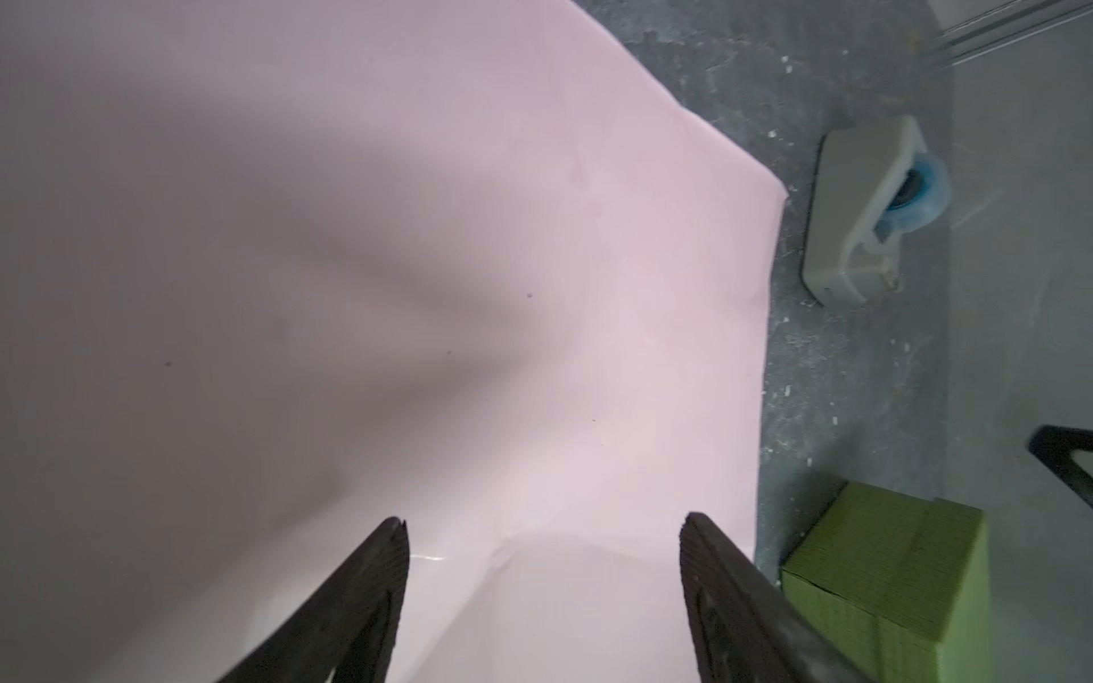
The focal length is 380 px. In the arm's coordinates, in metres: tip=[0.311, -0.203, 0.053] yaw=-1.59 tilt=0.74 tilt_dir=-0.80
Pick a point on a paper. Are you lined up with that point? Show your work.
Paper: at (385, 254)
Spot straight below the gripper: (471, 486)
Error right in the picture ≈ -0.028 m
Error up in the picture ≈ 0.071 m
Picture right, in the arm's axes = (cos(yaw), sin(yaw)) = (cos(-1.59), sin(-1.59)) = (-0.019, -1.000)
Picture up, in the arm's axes = (-sin(yaw), cos(yaw)) = (1.000, -0.019)
Move = error right · picture right + error up · picture up = -0.028 · (-0.019, -1.000) + 0.071 · (1.000, -0.019) = (0.072, 0.027) m
Target = tip + move = (0.311, -0.203) + (0.072, 0.027) = (0.383, -0.176) m
Distance to move = √(0.072² + 0.027²) = 0.077 m
Lined up (within 0.02 m)? 0.077 ≥ 0.02, so no
